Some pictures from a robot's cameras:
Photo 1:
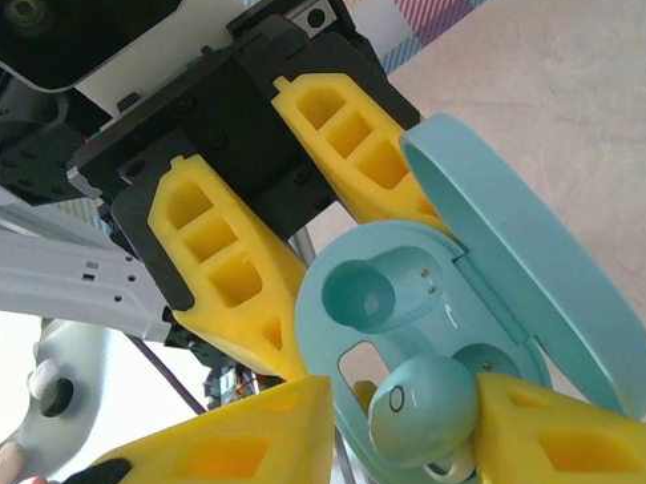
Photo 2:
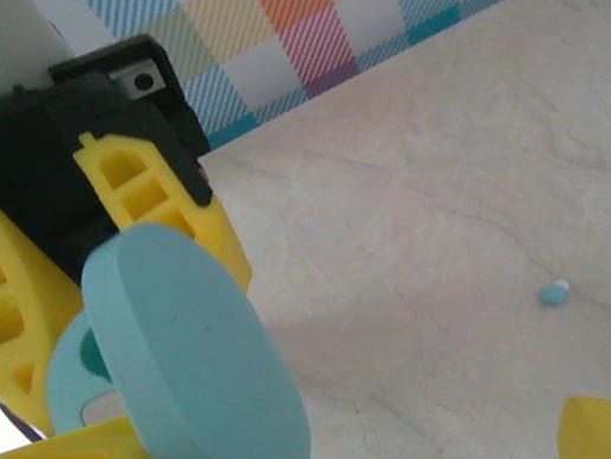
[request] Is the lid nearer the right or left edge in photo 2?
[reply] Left
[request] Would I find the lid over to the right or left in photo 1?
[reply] Right
